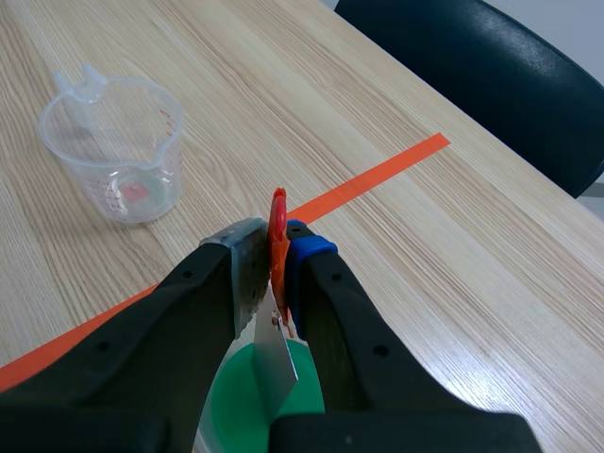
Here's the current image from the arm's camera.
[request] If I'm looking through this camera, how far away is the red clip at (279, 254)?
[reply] 11.0 centimeters
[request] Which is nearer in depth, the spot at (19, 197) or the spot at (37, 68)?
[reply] The spot at (19, 197)
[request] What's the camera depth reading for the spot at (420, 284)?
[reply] 31.9 centimeters
